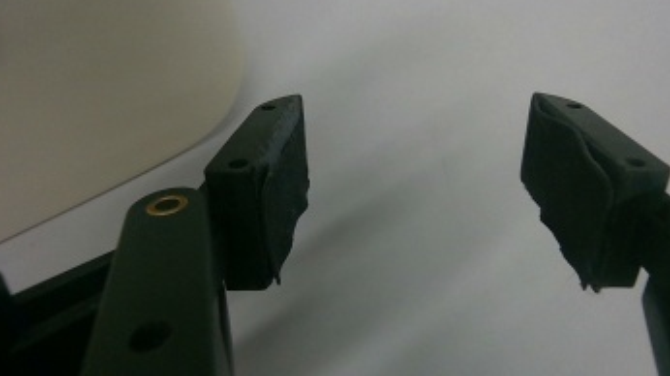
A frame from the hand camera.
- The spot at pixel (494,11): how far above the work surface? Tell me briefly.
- It's 0 mm up.
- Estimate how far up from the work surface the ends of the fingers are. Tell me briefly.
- I'd estimate 46 mm.
